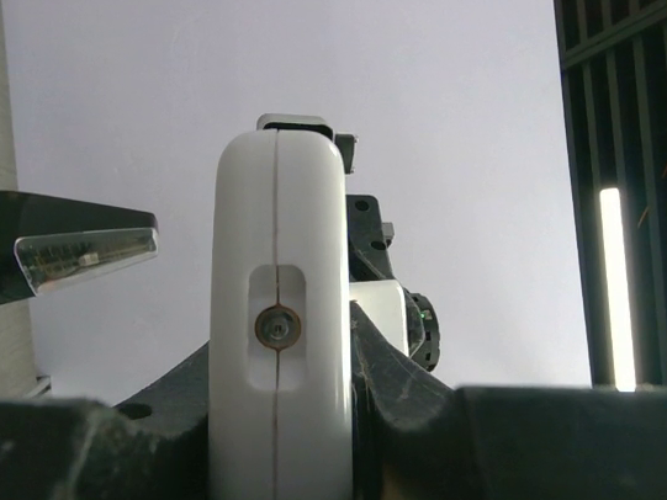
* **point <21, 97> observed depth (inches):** 30
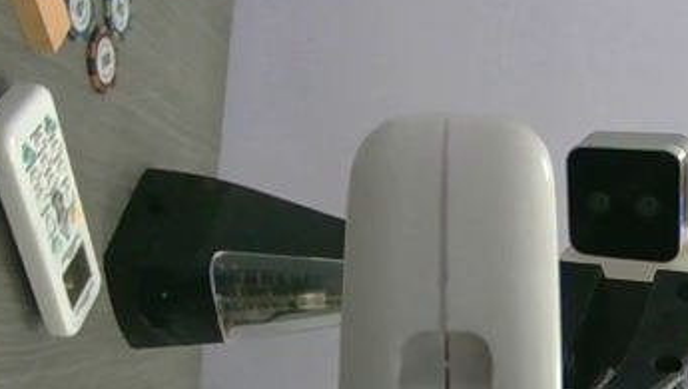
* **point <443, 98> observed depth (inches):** 34
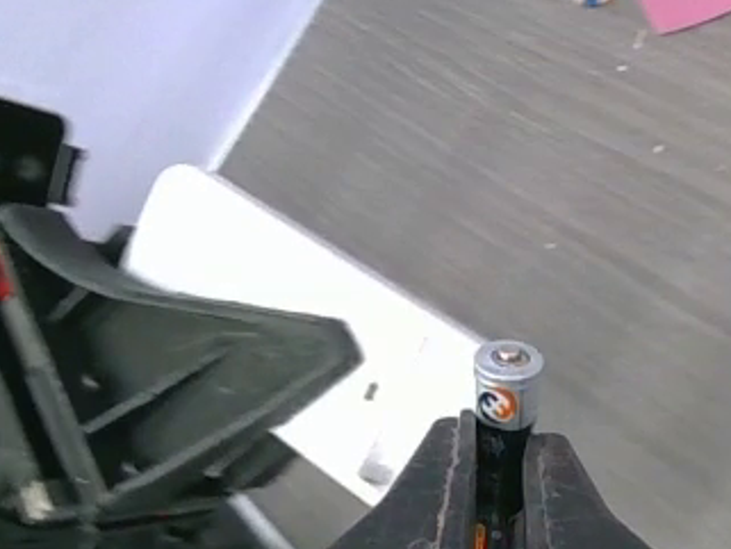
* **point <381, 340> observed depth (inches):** 10
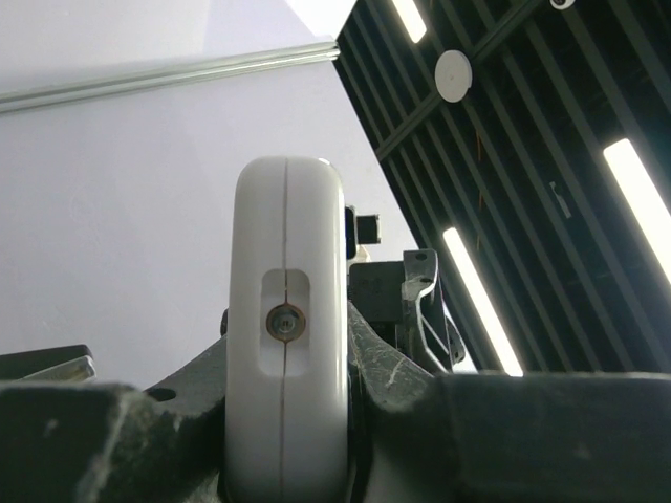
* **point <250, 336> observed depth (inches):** 3
